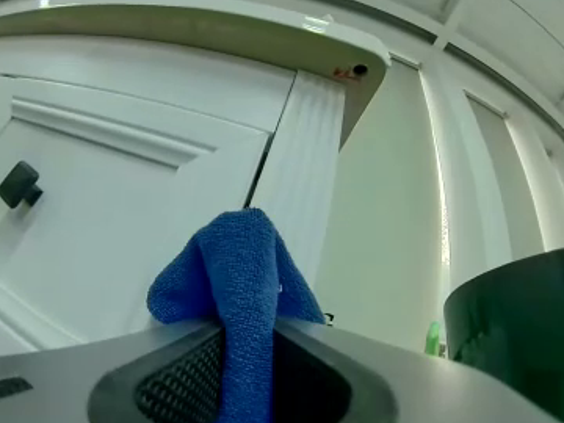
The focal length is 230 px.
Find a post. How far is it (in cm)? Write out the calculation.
Pixel: (306, 165)
Edges: (263, 169), (334, 183)
Apparent span = sqrt((334 - 263)^2 + (183 - 169)^2) = 72 px
Real span ≈ 5.0 cm
Distance = focal length * real span / apparent span = 230 * 5.0 / 72 = 16.0 cm
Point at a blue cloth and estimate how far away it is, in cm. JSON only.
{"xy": [231, 337], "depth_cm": 8.5}
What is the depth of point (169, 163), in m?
0.157
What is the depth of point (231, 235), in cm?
10.1
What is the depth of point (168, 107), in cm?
17.5
